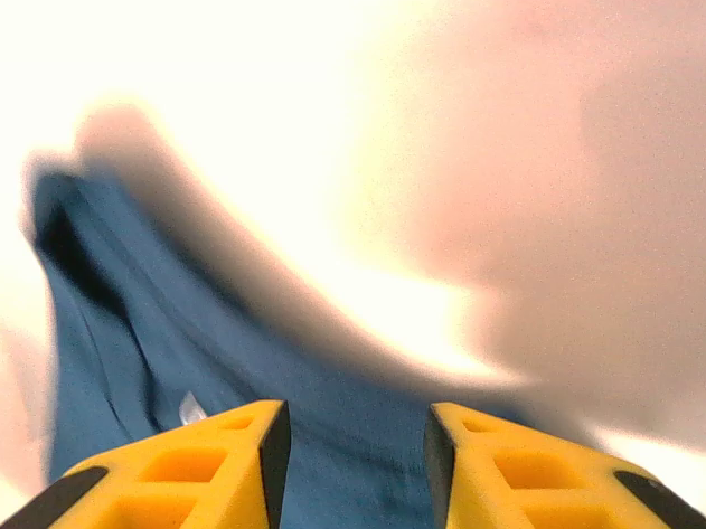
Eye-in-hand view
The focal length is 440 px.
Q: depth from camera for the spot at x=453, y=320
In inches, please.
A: approximately 4.1 in
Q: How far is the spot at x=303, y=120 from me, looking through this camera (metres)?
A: approximately 0.114 m
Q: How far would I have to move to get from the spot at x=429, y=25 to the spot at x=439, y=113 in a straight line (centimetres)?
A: approximately 1.8 cm
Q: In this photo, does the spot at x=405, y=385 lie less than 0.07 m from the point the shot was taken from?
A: no
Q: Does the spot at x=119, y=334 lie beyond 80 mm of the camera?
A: yes
